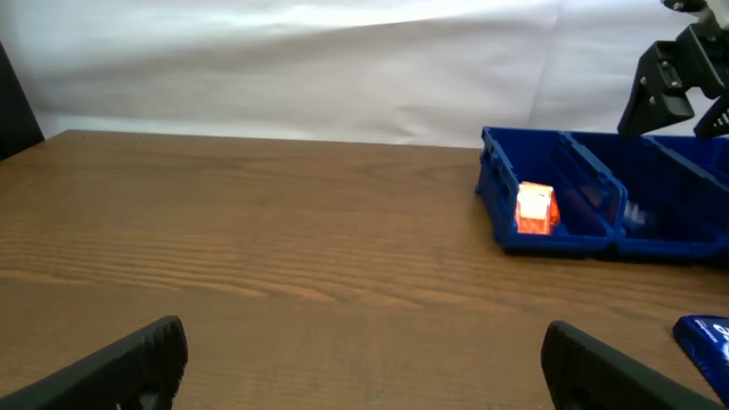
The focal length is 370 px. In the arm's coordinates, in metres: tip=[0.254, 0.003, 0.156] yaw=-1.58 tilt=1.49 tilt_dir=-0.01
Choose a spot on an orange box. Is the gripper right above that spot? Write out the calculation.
Orange box: at (535, 210)
Where the gripper would land: below the picture
Error right in the picture ≈ 0.168 m
Error up in the picture ≈ 0.263 m
Picture right, in the arm's axes = (cos(yaw), sin(yaw)) = (cos(-1.58), sin(-1.58)) = (-0.009, -1.000)
Picture up, in the arm's axes = (-sin(yaw), cos(yaw)) = (1.000, -0.009)
Move = error right × picture right + error up × picture up = 0.168 × (-0.009, -1.000) + 0.263 × (1.000, -0.009) = (0.261, -0.170) m
Goal = tip + move = (0.254, 0.003) + (0.261, -0.170) = (0.515, -0.167) m
Length of the move = √(0.261² + (-0.170)²) = 0.311 m
Lined up (within 0.02 m)? 0.311 ≥ 0.02, so no
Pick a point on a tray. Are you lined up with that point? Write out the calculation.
Tray: at (500, 195)
Where the gripper would land: below the picture
Error right in the picture ≈ 0.135 m
Error up in the picture ≈ 0.281 m
Picture right, in the arm's axes = (cos(yaw), sin(yaw)) = (cos(-1.58), sin(-1.58)) = (-0.009, -1.000)
Picture up, in the arm's axes = (-sin(yaw), cos(yaw)) = (1.000, -0.009)
Move = error right × picture right + error up × picture up = 0.135 × (-0.009, -1.000) + 0.281 × (1.000, -0.009) = (0.280, -0.138) m
Goal = tip + move = (0.254, 0.003) + (0.280, -0.138) = (0.534, -0.135) m
Length of the move = √(0.280² + (-0.138)²) = 0.312 m
Lined up (within 0.02 m)? 0.312 ≥ 0.02, so no
